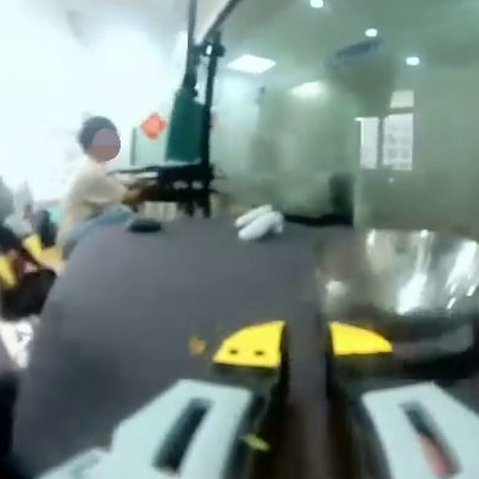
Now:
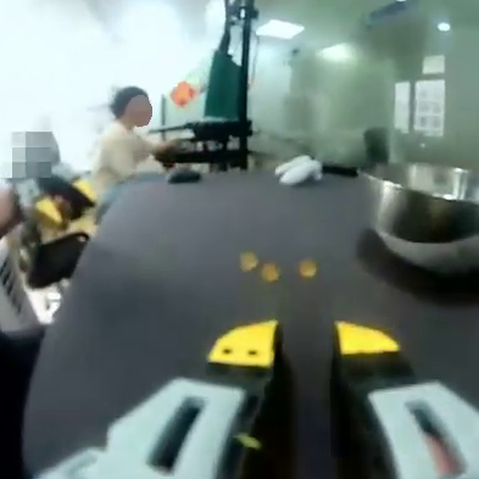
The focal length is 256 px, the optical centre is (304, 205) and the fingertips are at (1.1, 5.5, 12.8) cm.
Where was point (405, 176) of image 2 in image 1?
[364, 244]
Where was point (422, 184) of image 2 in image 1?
[382, 254]
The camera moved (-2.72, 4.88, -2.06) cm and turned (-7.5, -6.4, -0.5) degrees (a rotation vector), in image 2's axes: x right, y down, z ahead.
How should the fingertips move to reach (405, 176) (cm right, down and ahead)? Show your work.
Match in image 1: (364, 244)
Lens distortion: too large to triangulate
Estimated depth ~ 30.7 cm
Right of the camera ~ 12.8 cm
Down from the camera ~ -3.8 cm
From the fingertips = (right, down, depth) - fingertips = (12.8, -3.8, 30.7) - (1.1, 5.5, 12.8) = (11.7, -9.3, 17.9) cm
Between the fingers? no
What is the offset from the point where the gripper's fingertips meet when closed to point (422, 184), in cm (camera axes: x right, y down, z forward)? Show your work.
Match in image 1: (382, 254)
Lens distortion: too large to triangulate
Estimated depth ~ 30.1 cm
Right of the camera ~ 14.9 cm
Down from the camera ~ -2.7 cm
From the fingertips = (right, down, depth) - fingertips = (14.9, -2.7, 30.1) - (1.1, 5.5, 12.8) = (13.8, -8.2, 17.3) cm
Between the fingers? no
